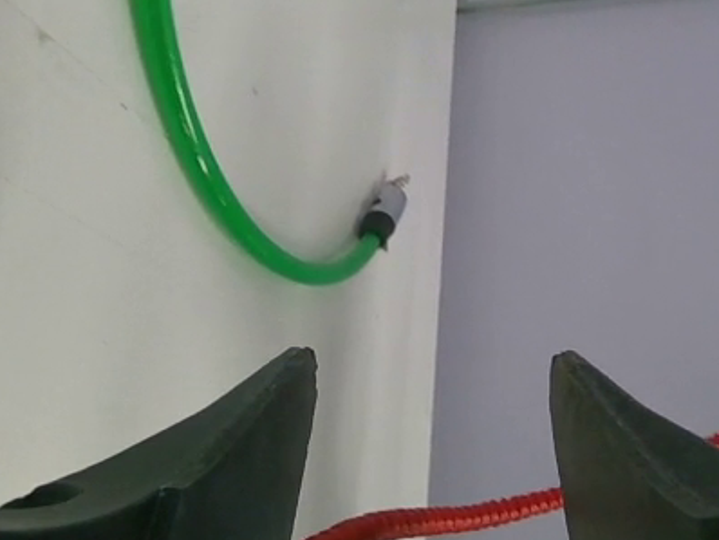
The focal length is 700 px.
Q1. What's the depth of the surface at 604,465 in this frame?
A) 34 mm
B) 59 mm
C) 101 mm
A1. C

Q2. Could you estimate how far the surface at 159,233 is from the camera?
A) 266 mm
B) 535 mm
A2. A

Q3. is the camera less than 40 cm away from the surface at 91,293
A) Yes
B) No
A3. A

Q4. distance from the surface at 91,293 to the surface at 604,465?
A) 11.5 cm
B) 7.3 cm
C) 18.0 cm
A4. C

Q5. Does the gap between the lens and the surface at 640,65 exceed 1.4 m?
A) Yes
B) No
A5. B

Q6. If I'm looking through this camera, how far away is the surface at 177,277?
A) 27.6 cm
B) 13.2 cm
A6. A

